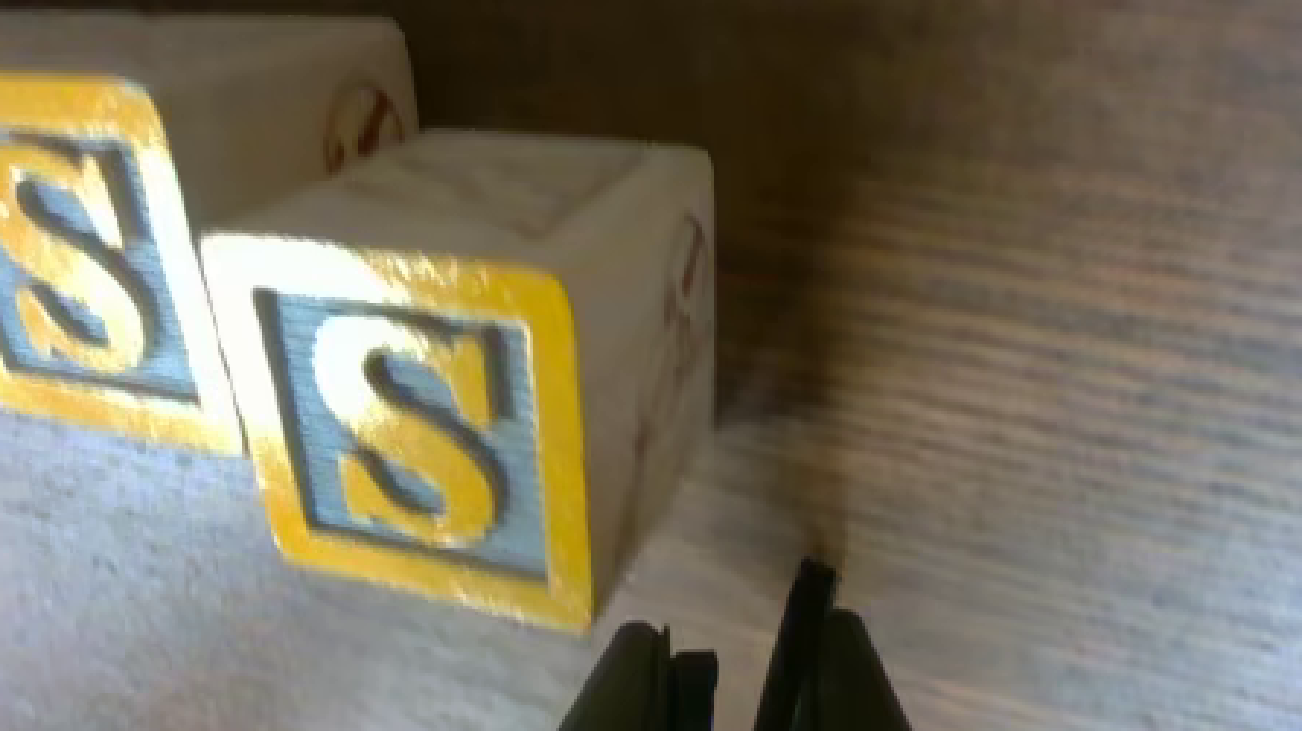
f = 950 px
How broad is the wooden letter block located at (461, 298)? 3.9 centimetres.
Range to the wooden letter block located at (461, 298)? 6.0 centimetres.
